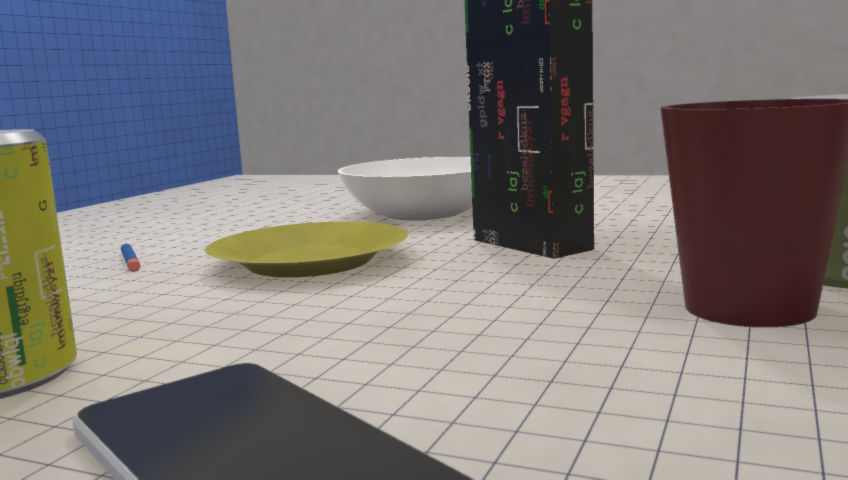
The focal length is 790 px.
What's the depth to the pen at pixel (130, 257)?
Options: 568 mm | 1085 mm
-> 568 mm
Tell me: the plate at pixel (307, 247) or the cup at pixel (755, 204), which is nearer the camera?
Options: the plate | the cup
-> the cup
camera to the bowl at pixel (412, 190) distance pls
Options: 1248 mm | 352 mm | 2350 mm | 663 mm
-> 663 mm
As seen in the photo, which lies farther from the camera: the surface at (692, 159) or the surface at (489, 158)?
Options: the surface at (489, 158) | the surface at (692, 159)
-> the surface at (489, 158)
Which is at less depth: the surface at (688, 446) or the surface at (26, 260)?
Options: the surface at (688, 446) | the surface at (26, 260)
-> the surface at (688, 446)
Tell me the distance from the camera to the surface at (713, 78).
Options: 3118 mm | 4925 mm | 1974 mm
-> 3118 mm
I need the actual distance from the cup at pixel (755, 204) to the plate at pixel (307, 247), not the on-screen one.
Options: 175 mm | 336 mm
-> 336 mm
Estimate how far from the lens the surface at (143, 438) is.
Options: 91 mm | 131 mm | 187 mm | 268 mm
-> 268 mm
